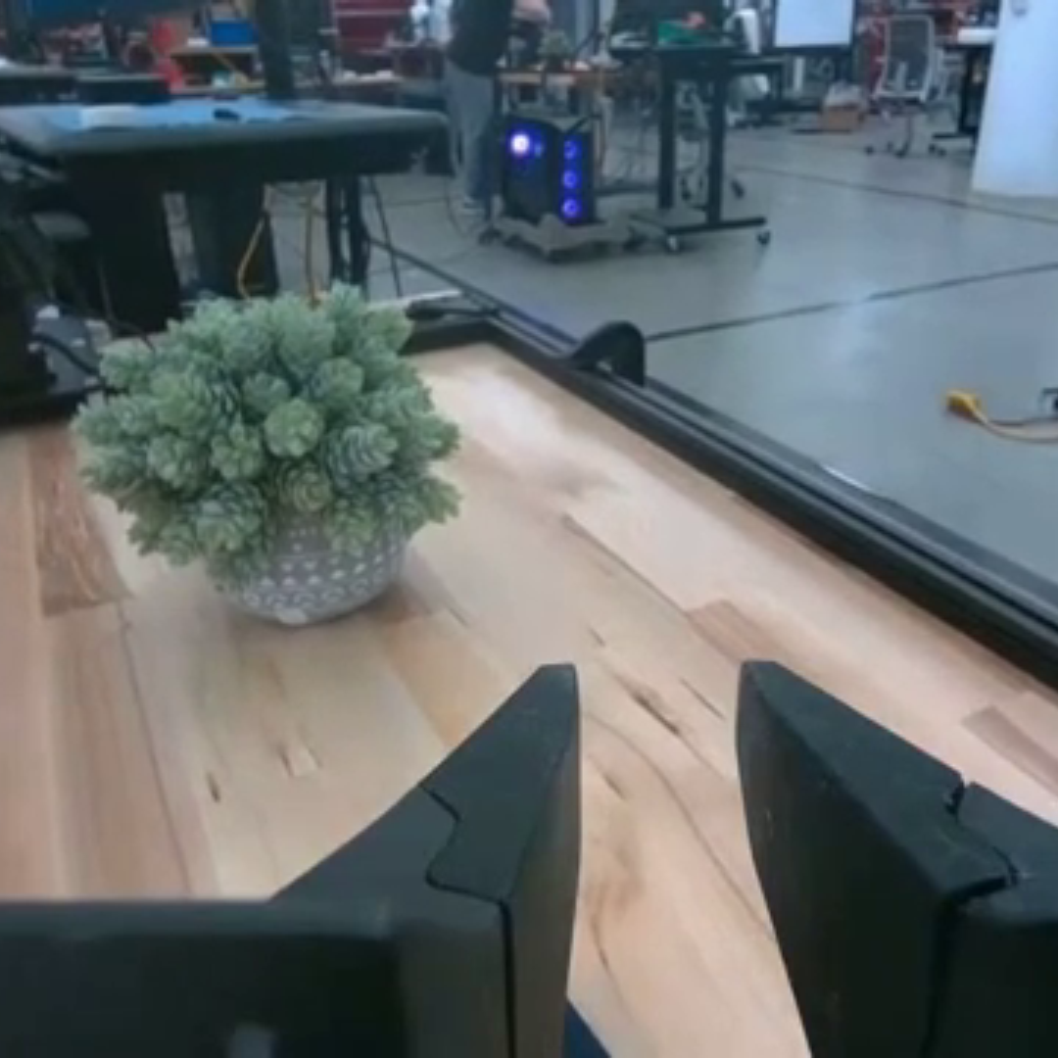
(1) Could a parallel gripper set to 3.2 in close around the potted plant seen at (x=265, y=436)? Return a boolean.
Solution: False
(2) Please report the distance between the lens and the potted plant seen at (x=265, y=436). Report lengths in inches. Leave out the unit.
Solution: 13.9
